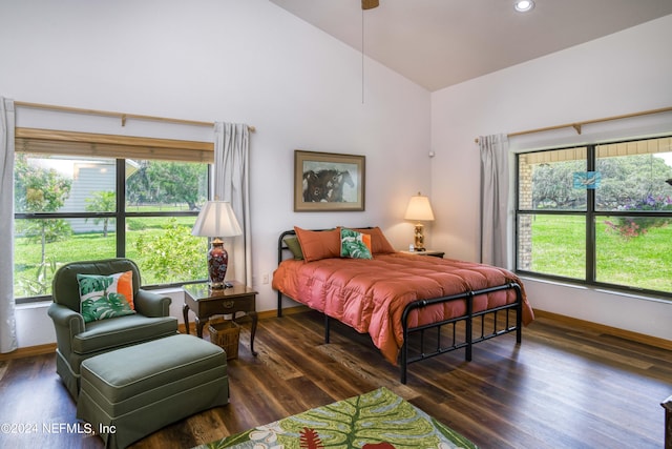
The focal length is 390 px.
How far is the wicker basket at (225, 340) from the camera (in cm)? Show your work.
Edges: (228, 319), (228, 360)
Physical size ≈ 33.4 cm
Size in pixels = 360 - 319 = 41 px
Depth = focal length · physical size / size in pixels = 390 · 33.4 / 41 = 317.7 cm
